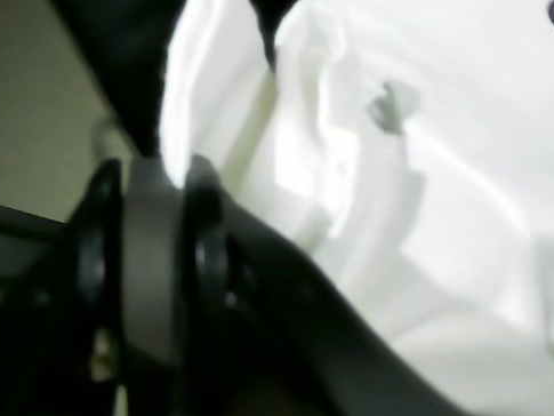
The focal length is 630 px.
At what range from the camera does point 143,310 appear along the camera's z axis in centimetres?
9.0

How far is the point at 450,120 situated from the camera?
0.248 m

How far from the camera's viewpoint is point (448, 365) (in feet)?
0.673

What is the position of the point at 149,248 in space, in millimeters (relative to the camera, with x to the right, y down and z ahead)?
(-19, 6, 91)

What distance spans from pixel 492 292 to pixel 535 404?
0.036m

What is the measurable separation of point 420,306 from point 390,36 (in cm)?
11.1

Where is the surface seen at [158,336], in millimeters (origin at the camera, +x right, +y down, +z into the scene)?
(-18, 19, 90)

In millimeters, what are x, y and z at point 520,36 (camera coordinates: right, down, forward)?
(86, -62, 246)

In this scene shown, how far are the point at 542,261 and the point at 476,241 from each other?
22 mm

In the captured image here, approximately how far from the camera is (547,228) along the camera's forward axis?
0.763 ft

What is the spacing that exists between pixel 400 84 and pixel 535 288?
3.50 inches

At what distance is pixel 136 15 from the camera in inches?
11.41

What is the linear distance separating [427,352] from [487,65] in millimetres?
109

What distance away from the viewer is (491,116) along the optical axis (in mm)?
244

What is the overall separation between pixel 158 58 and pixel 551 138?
16.1 centimetres

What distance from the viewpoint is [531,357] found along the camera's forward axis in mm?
210

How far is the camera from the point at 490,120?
0.244 meters

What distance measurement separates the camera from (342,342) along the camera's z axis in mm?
73
